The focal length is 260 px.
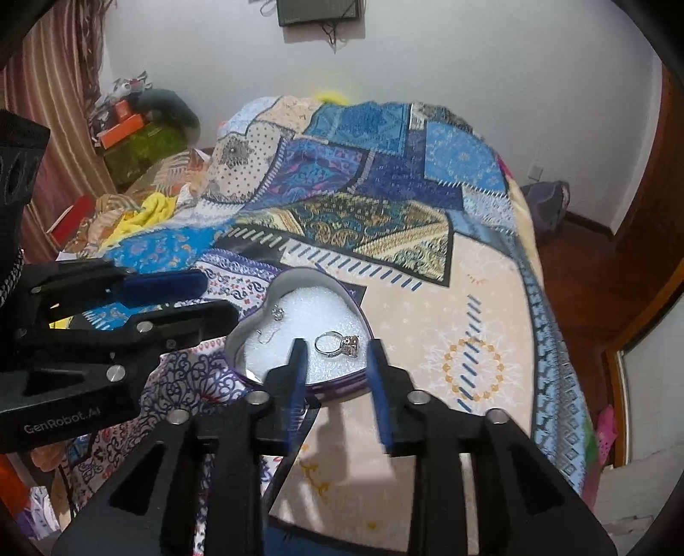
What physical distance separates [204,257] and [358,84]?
50.95 inches

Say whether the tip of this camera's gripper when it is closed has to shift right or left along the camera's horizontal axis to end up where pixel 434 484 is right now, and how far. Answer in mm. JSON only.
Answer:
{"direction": "right", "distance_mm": 22}

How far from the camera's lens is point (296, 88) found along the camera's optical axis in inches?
44.23

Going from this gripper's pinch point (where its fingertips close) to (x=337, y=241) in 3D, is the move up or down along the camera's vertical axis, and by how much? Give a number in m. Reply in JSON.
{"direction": "up", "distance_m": 0.077}

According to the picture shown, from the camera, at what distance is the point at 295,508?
0.361 feet

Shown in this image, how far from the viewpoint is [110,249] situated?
311 millimetres

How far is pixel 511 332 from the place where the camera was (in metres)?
0.192

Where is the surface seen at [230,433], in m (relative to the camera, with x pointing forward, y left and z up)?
(0.061, 0.029, -0.042)

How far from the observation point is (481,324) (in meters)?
0.202

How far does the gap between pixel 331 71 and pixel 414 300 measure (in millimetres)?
1351

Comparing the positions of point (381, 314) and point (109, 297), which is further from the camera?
point (381, 314)

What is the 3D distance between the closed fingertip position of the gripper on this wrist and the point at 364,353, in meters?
0.036

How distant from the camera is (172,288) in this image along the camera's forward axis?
12.1 centimetres

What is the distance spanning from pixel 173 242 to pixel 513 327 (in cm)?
38.6

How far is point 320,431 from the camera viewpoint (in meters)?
0.152

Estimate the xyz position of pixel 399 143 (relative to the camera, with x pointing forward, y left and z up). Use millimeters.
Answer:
(557, -159, 332)

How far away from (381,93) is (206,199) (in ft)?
3.591

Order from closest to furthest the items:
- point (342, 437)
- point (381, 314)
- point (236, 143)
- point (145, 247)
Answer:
point (342, 437) → point (381, 314) → point (145, 247) → point (236, 143)

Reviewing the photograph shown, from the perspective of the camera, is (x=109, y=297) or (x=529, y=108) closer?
(x=109, y=297)

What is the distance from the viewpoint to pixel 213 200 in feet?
1.604

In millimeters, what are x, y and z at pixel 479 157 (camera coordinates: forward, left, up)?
(501, -344, 295)

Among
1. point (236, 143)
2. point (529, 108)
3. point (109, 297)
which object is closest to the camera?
point (109, 297)

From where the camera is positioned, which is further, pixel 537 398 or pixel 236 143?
pixel 236 143

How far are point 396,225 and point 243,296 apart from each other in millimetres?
169

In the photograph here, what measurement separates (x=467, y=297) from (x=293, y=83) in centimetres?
142.8

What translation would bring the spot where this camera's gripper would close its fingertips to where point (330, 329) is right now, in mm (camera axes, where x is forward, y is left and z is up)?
(52, 3, 4)

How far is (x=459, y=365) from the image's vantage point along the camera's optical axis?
18.1 cm
